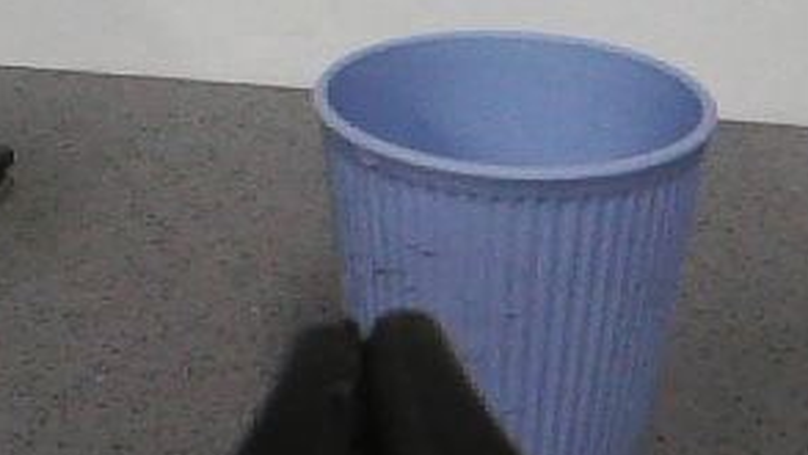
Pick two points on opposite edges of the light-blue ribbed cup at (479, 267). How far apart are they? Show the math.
Physical span ≈ 6.8 cm
Edges: (337, 237), (671, 309)
Apparent span = √((671 − 337)² + (309 − 237)²) = 342 px
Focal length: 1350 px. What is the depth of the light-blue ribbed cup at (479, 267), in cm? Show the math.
Depth = focal length × physical span / apparent span = 1350 × 6.8 / 342 = 26.8 cm
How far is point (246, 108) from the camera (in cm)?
55.8
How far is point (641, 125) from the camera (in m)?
0.299
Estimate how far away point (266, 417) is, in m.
0.089
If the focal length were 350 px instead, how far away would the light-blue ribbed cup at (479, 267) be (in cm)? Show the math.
Depth = focal length × physical span / apparent span = 350 × 6.8 / 342 = 7.0 cm
